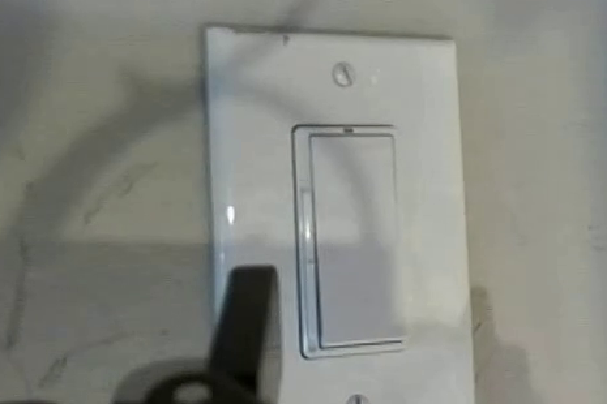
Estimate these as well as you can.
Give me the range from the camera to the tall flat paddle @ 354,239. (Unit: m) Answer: 0.277 m.
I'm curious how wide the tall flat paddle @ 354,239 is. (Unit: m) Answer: 0.031 m.
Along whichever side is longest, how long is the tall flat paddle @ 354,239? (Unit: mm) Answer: 65 mm.
